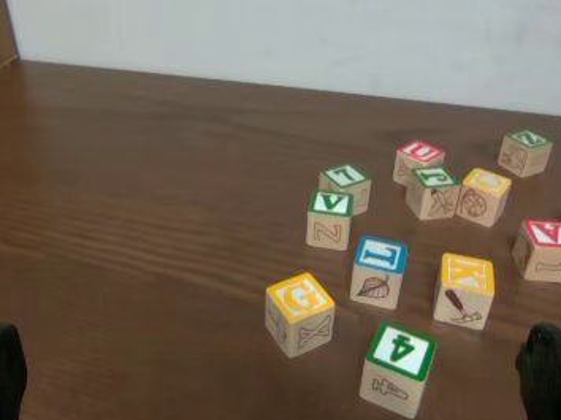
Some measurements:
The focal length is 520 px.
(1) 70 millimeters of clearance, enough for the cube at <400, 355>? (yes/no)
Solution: yes
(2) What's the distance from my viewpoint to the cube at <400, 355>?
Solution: Depth: 25.9 centimeters.
